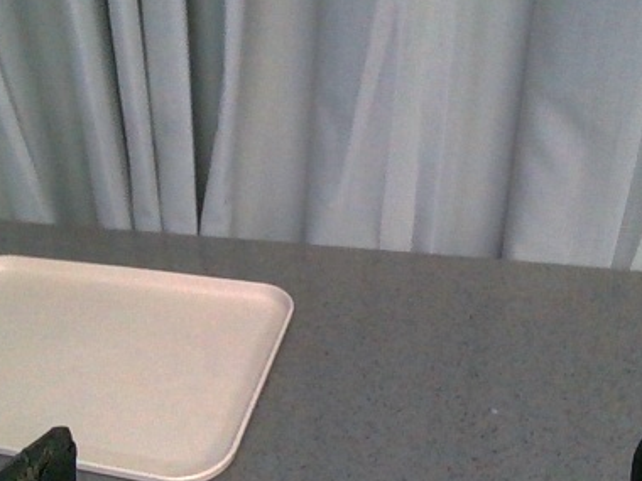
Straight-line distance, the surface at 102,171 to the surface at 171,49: 14.9 centimeters.
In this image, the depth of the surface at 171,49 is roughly 59.7 centimeters.
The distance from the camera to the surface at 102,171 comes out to 66.9 centimeters.
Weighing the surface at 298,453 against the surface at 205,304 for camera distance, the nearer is the surface at 298,453.
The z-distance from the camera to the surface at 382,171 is 62.2 centimeters.
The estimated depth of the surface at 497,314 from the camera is 57.2 centimeters.
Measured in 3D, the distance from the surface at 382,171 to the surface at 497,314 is 16.5 centimeters.
